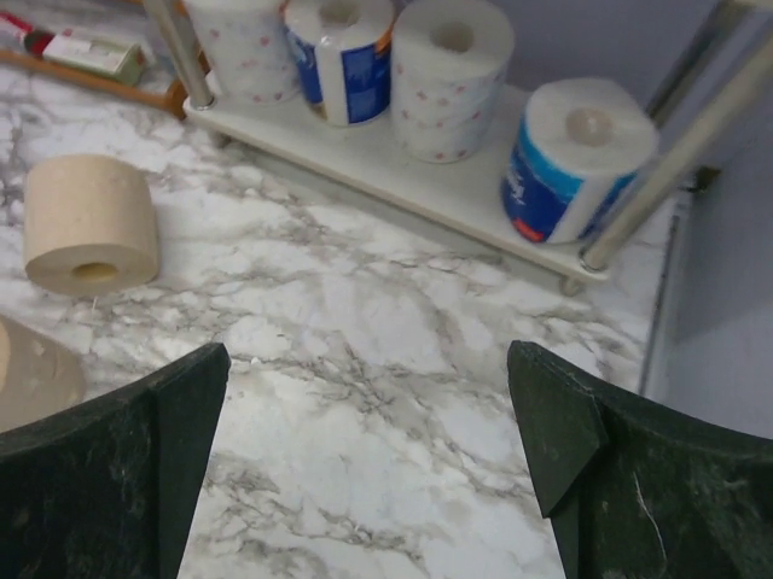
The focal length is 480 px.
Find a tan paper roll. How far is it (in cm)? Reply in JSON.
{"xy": [89, 217], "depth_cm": 44.4}
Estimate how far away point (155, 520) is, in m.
0.100
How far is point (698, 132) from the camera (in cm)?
28.7
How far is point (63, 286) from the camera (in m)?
0.480
